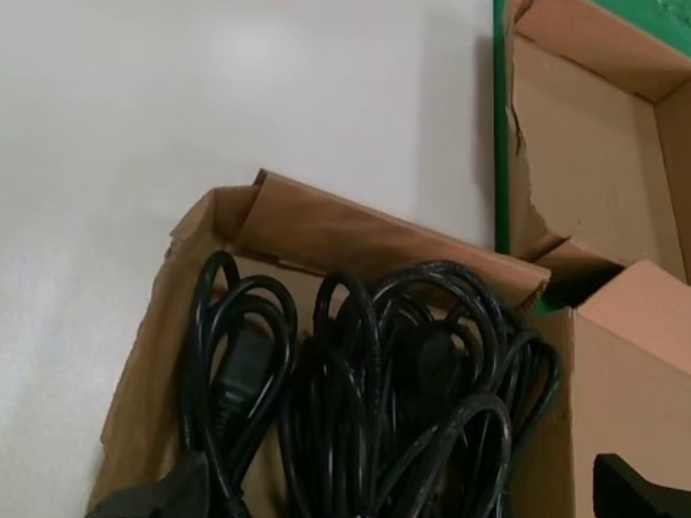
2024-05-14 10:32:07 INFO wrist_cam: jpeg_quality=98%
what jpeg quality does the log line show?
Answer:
98%
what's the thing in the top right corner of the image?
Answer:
an open, empty cardboard box
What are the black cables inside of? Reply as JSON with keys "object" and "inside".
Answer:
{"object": "black cables", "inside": "open cardboard box"}
Tell me the distance from the camera to point <163, 315>. No need to be exact.
Answer:
244 mm
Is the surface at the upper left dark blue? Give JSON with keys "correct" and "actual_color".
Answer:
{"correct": false, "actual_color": "white or light grey"}
What's the distance to point <467, 464> from the camera position? No need to be exact.
Answer:
279 mm
Where along the depth axis is point <72, 409>, counting from the camera? No need to be exact.
Answer:
257 mm
What's the distance to the empty box near <601, 158> from the camera position? No need to be exact.
Answer:
458 mm
